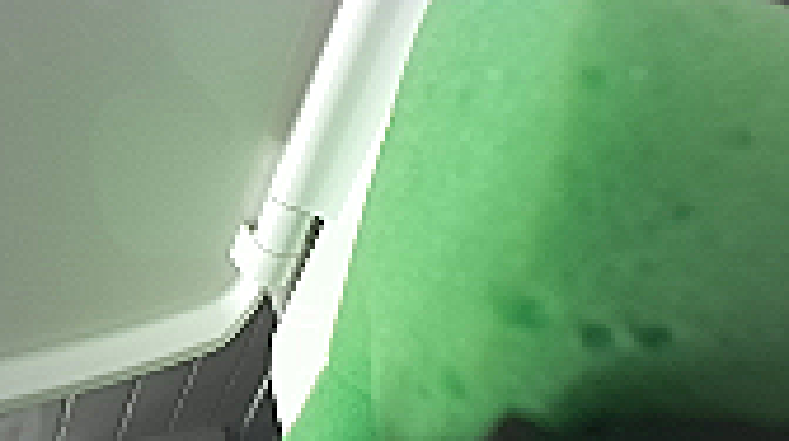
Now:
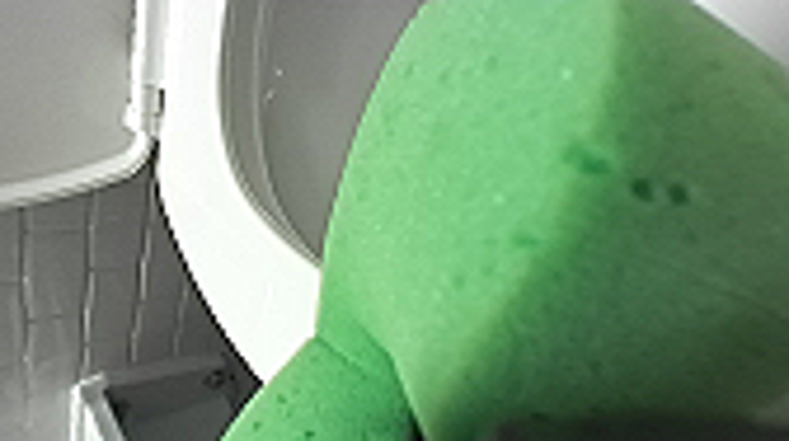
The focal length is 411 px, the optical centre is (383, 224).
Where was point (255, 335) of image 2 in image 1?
out of view
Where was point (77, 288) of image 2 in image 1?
hidden
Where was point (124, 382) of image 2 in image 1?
out of view
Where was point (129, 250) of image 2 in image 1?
hidden
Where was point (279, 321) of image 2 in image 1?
out of view
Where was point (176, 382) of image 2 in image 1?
out of view
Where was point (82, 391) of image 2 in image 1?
out of view
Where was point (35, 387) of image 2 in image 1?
out of view
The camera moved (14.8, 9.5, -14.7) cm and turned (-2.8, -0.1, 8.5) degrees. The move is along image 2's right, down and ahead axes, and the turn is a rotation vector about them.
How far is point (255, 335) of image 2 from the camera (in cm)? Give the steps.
Match in image 1: out of view, so can't triangulate
Depth by eye ~ 24.8 cm
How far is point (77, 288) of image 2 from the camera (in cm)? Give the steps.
Match in image 1: hidden, so can't triangulate
Depth by eye ~ 68.3 cm
